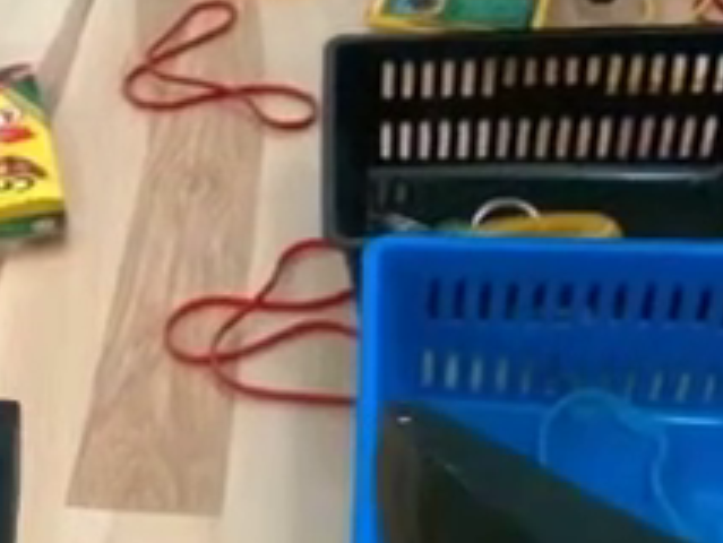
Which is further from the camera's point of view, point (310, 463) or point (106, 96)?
point (106, 96)

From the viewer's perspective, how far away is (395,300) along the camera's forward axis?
0.33 m

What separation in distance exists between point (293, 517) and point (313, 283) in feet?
0.31

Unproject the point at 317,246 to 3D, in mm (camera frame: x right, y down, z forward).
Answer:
(-17, -9, 399)

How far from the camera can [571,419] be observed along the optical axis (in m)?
0.34

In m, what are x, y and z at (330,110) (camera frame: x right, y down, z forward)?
(-0.011, -0.053, 0.370)

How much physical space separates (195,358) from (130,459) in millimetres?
44

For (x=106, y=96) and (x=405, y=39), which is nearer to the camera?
(x=405, y=39)

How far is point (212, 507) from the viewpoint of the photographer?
0.32 metres

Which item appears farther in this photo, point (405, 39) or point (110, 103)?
point (110, 103)

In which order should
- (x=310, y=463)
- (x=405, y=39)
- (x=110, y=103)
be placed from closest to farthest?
(x=310, y=463) → (x=405, y=39) → (x=110, y=103)

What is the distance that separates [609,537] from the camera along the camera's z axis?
80mm

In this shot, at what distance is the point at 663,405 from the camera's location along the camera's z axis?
34.7 centimetres

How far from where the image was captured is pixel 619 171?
0.43m

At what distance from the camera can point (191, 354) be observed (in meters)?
0.36

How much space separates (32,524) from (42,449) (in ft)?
0.09

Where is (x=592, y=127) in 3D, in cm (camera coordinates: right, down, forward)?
(7.8, -5.1, 42.0)

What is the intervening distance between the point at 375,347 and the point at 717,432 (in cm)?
11.3

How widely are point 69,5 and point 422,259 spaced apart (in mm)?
288

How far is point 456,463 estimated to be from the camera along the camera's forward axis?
9.3 cm

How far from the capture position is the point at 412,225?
40.4 cm

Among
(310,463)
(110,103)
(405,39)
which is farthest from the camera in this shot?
(110,103)

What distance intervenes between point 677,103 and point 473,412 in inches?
5.63
